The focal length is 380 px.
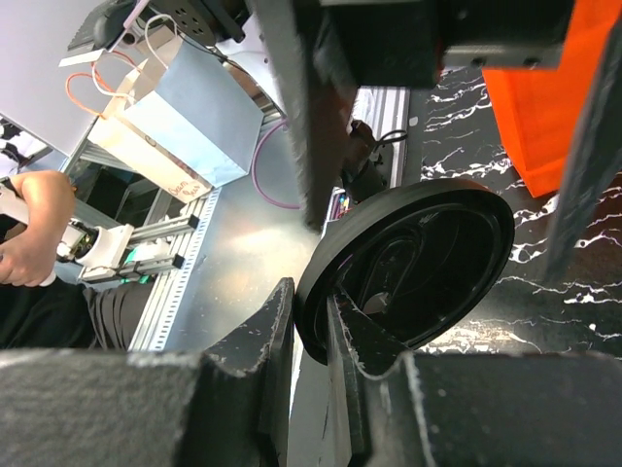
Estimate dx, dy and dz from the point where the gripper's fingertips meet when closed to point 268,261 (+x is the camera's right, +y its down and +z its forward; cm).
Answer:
(-8.4, 2.5, 56.3)

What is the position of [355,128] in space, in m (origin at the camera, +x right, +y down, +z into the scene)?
(0.056, -0.150, 0.525)

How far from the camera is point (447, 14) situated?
155 millimetres

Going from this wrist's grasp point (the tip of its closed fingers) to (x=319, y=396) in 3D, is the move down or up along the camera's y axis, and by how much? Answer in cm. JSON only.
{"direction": "down", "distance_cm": 19.6}

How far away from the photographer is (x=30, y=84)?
1.84 meters

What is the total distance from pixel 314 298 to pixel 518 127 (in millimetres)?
375

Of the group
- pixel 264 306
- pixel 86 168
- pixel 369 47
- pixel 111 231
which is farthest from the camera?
pixel 86 168

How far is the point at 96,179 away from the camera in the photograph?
281.6 centimetres

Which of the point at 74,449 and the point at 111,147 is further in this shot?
the point at 111,147

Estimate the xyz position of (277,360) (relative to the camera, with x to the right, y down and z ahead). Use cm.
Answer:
(-0.7, 2.4, 7.6)

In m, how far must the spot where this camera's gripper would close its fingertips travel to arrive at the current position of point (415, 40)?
0.11

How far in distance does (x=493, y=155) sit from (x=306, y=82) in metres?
0.49

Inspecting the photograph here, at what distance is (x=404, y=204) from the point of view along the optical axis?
0.391ft

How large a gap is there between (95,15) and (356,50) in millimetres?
786

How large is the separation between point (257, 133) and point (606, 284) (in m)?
0.79

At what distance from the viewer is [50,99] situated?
190.6cm

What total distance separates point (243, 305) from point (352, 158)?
335mm

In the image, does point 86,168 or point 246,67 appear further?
point 86,168

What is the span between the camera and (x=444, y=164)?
598mm

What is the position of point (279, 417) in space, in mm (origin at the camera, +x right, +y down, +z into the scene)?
(-7, 37, 79)

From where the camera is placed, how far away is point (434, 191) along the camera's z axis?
0.398 ft

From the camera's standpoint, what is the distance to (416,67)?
16.8cm

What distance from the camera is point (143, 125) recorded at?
0.78 m

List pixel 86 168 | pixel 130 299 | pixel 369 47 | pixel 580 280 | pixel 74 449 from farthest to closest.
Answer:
pixel 86 168
pixel 130 299
pixel 580 280
pixel 369 47
pixel 74 449

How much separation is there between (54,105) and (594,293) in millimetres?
2348

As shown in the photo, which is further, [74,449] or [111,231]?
[111,231]

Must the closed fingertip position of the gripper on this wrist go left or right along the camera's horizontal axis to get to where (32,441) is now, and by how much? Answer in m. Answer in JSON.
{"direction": "left", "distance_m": 0.020}
